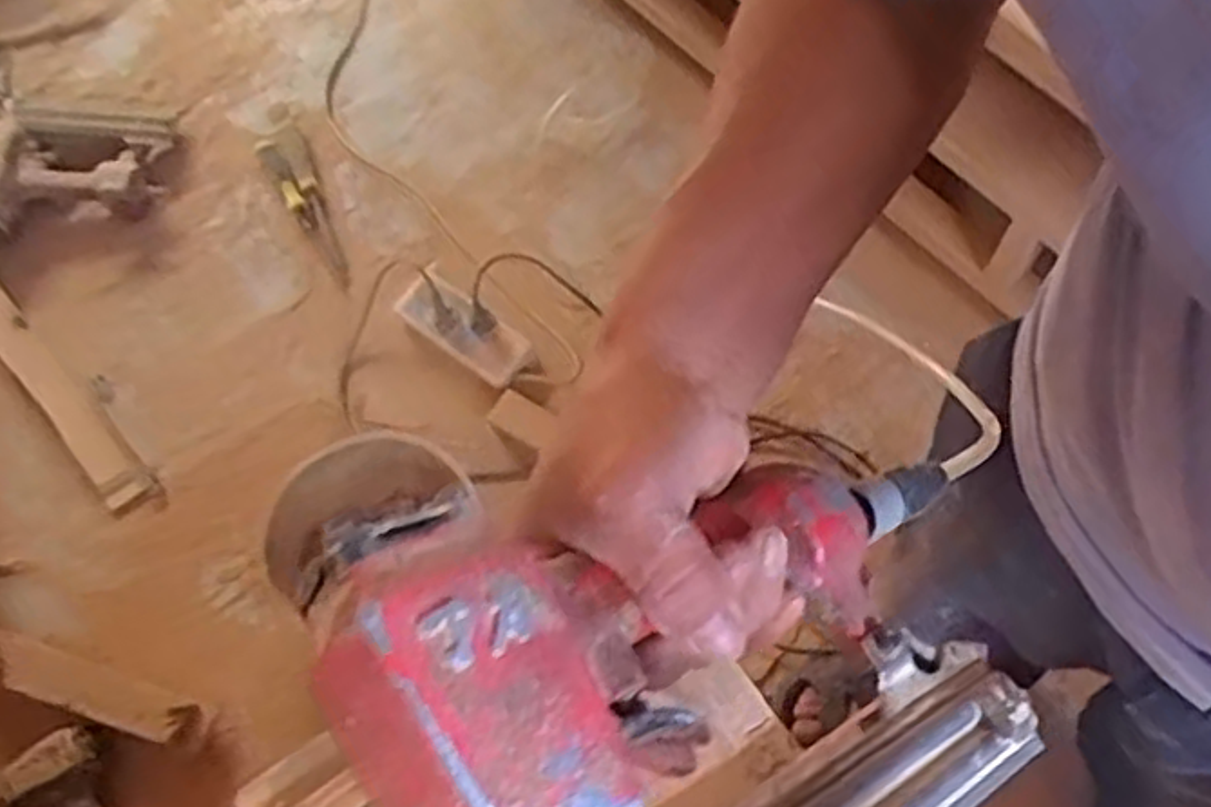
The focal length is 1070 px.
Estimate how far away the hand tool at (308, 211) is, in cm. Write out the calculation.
Opposite edges: (272, 132), (349, 286)
Real size parallel to the image plane ≈ 24.6 cm
Size in the image = √((349 - 272)² + (286 - 132)²) = 172 px
Distance = focal length · real size / size in the image = 1070 · 24.6 / 172 = 153.0 cm
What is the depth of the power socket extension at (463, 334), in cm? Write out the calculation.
Opposite edges: (407, 287), (521, 372)
Real size parallel to the image plane ≈ 19.4 cm
Size in the image = √((521 - 407)² + (372 - 287)²) = 142 px
Distance = focal length · real size / size in the image = 1070 · 19.4 / 142 = 146.2 cm
